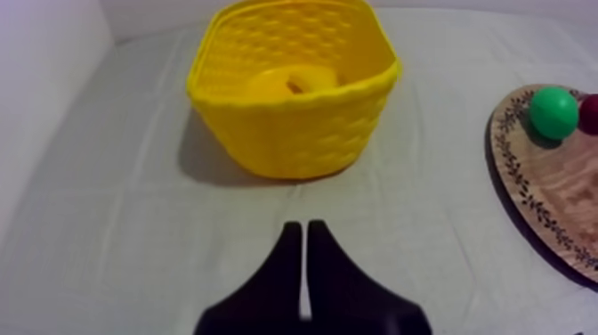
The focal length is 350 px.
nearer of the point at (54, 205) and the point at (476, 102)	the point at (54, 205)
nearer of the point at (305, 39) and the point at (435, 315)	the point at (435, 315)
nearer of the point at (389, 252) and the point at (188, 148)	the point at (389, 252)
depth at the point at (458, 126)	39.2 cm
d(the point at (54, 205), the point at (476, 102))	57.4 cm
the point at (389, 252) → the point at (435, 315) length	7.2 cm
